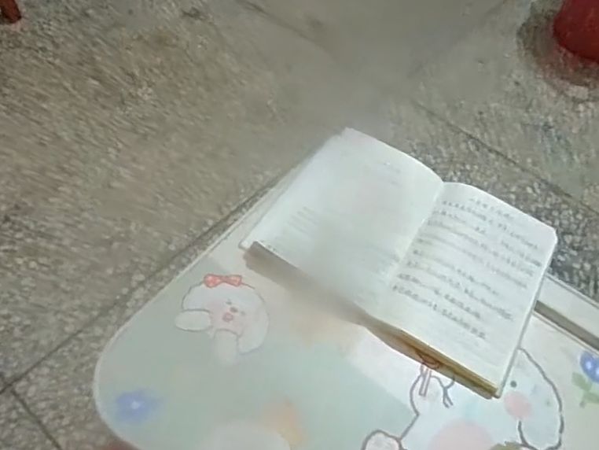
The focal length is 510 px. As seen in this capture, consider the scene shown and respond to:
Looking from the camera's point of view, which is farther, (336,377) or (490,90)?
(490,90)

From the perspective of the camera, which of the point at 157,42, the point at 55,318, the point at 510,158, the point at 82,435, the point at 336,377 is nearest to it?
the point at 336,377

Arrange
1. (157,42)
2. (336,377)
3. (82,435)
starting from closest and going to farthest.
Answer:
(336,377)
(82,435)
(157,42)

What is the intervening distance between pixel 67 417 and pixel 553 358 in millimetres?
573

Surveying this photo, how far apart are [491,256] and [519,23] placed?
2.754 feet

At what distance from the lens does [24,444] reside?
638 millimetres

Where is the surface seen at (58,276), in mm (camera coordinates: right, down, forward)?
(-366, 78, 777)

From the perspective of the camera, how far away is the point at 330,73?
1.045m

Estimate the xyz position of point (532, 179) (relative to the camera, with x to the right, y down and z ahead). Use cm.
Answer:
(42.2, -8.2, 92.7)

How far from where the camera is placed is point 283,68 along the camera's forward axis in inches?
41.39

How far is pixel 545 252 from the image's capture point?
0.539m

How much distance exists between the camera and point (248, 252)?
533 mm

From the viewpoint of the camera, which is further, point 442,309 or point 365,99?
point 365,99

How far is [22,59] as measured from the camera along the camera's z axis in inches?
40.33

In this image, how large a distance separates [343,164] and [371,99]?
461 mm

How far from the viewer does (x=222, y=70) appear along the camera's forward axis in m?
1.041

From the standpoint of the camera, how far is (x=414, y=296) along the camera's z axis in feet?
1.653

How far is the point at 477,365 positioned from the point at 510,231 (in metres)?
0.154

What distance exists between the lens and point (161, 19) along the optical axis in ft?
3.670

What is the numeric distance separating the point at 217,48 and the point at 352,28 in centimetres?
30.0

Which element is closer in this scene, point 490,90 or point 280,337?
point 280,337

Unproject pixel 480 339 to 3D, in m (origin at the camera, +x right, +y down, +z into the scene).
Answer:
(0.172, 0.109, 0.487)

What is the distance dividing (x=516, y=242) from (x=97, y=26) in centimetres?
96.8
